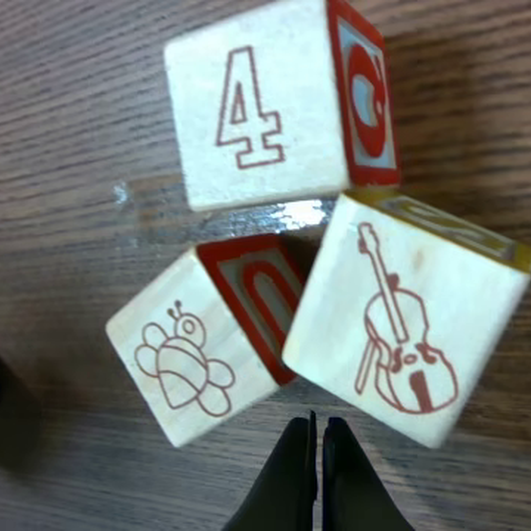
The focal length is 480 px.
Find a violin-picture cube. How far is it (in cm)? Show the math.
Pixel: (419, 278)
Opposite edges: (311, 277), (492, 352)
Apparent size = √((492 − 311)² + (352 − 277)²) = 196 px
Physical size ≈ 2.9 cm
Distance = focal length × physical size / apparent size = 480 × 2.9 / 196 = 7.1 cm
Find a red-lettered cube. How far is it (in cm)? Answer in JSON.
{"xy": [279, 74], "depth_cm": 7.1}
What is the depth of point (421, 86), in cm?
9.2
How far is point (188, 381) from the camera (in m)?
0.089
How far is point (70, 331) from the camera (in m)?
0.148
